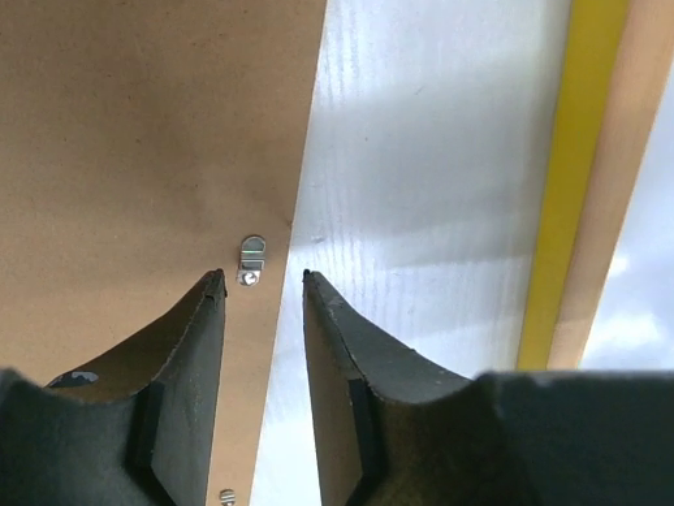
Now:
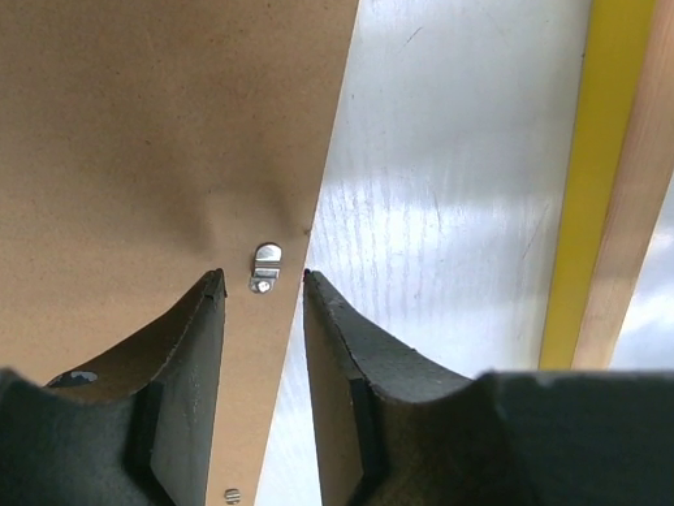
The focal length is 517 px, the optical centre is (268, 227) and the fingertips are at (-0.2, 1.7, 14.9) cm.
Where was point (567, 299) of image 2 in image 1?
[540, 317]
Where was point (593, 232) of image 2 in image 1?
[564, 255]
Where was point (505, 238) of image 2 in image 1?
[486, 259]
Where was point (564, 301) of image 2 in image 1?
[537, 318]
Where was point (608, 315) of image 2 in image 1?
[575, 329]
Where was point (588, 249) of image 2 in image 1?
[560, 269]
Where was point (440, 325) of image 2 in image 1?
[429, 339]
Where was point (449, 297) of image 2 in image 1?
[437, 312]
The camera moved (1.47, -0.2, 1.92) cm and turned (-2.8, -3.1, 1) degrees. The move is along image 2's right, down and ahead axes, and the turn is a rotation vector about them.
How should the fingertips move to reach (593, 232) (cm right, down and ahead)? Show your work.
Same point in image 1: (564, 255)
Lens distortion: small
With the camera's turn undone = (564, 255) rotated by (2.8, 3.1, -1) degrees = (602, 225)
Parallax in x = 602 - 593 = 9 px, too small to triangulate
Estimated depth ≈ 15.1 cm
Right of the camera = (x - centre x) * depth / focal length = (593 - 268) * 15.1 / 517 = 9.5 cm
Down from the camera = (y - centre y) * depth / focal length = (232 - 227) * 15.1 / 517 = 0.1 cm
Offset = (right, down, depth) - fingertips = (9.5, 0.1, 15.1) - (-0.2, 1.7, 14.9) = (9.7, -1.6, 0.2) cm
Would the fingertips close on that exact spot? no
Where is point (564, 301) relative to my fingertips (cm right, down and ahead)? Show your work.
Same point in image 1: (537, 318)
Lens distortion: small
With the camera's turn undone = (537, 318) rotated by (2.8, 3.1, -1) degrees = (573, 289)
Parallax in y = 289 - 301 = -12 px
Pixels from centre = 289 - 227 = 62 px
Depth = (focal length * move down - pixels from centre * move ahead) / parallax = (517 * (-0.2) - 62 * 1.92) / (-12) = (-103.4 - 119.04) / (-12) = -222.44 / (-12) = 18.5 cm
Right of the camera = (x - centre x) * depth / focal length = (564 - 268) * 18.5 / 517 = 10.6 cm
Down from the camera = (y - centre y) * depth / focal length = (301 - 227) * 18.5 / 517 = 2.6 cm
Offset = (right, down, depth) - fingertips = (10.6, 2.6, 18.5) - (-0.2, 1.7, 14.9) = (10.8, 0.9, 3.6) cm
Would the fingertips close on that exact spot? no
